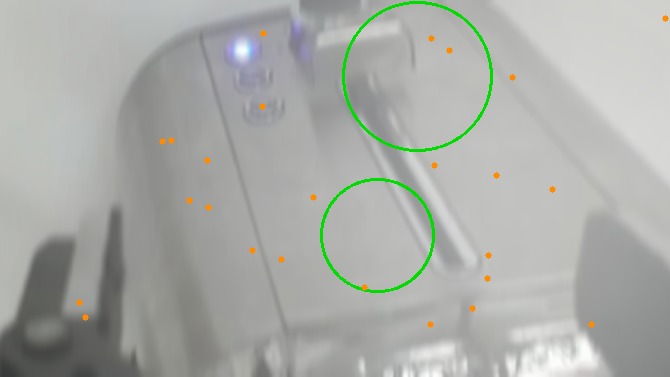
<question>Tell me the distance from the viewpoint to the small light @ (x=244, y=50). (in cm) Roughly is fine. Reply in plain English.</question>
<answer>The small light @ (x=244, y=50) appears at a camera distance of 30 cm.</answer>
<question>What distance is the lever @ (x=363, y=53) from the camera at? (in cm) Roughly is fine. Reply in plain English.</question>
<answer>In camera coordinates, the lever @ (x=363, y=53) has a depth of 27 cm.</answer>
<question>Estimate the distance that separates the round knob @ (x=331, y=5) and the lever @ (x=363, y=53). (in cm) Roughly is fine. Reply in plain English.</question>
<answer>Taking depth into account, the round knob @ (x=331, y=5) and the lever @ (x=363, y=53) are 2 cm apart.</answer>
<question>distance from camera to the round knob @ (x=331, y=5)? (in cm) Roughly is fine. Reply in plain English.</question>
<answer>From the lens, the round knob @ (x=331, y=5) is about 28 cm away.</answer>
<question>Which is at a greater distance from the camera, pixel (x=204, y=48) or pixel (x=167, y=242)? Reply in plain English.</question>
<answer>Between pixel (x=204, y=48) and pixel (x=167, y=242), the more distant from the lens is pixel (x=204, y=48).</answer>
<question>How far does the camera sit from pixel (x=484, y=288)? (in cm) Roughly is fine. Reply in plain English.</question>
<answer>Along the camera's viewing axis, pixel (x=484, y=288) is 20 cm out.</answer>
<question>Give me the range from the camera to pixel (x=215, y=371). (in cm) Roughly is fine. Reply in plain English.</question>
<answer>The range from the camera to pixel (x=215, y=371) is 19 cm.</answer>
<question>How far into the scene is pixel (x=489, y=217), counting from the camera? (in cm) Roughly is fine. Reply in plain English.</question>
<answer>From the viewpoint of this photo, pixel (x=489, y=217) is 22 cm away.</answer>
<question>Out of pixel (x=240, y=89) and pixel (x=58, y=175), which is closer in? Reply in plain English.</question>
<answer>Between pixel (x=240, y=89) and pixel (x=58, y=175), the lens is nearest to pixel (x=240, y=89).</answer>
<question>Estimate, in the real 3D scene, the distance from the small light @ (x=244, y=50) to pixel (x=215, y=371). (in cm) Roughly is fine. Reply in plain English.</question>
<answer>distance from the small light @ (x=244, y=50) to pixel (x=215, y=371) is roughly 13 cm</answer>
